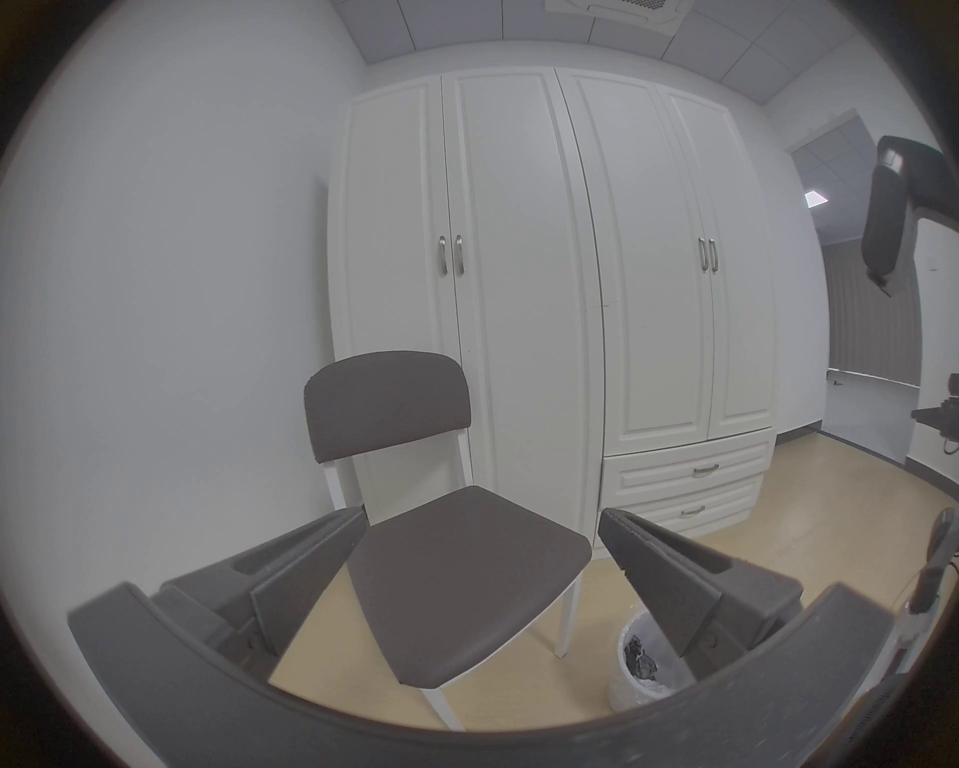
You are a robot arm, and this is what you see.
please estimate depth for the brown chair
Roughly 35 centimetres from the viewpoint.
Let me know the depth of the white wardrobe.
Around 63 centimetres.
